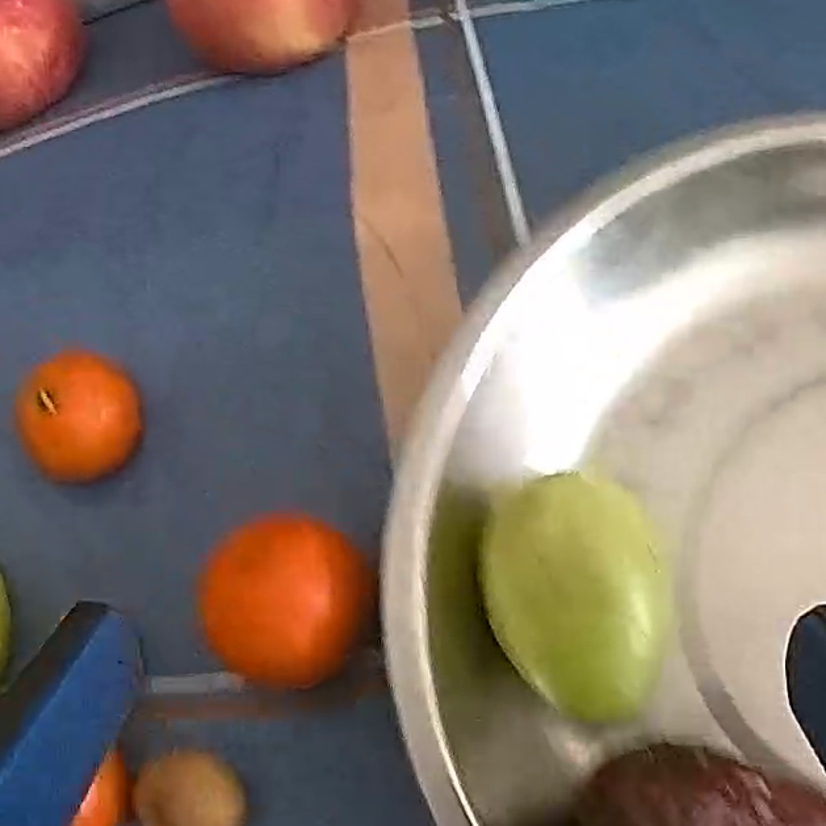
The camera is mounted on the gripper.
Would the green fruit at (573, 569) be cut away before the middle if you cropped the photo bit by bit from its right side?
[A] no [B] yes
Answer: [B]
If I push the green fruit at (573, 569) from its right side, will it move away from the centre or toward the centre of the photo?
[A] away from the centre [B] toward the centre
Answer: [B]
